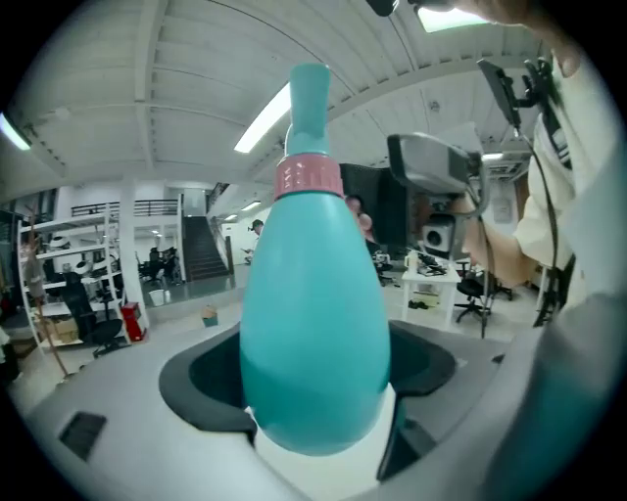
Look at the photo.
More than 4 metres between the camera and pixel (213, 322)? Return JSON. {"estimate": false}
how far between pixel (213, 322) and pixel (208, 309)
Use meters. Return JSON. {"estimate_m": 0.20}
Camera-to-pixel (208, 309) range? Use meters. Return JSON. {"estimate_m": 1.80}
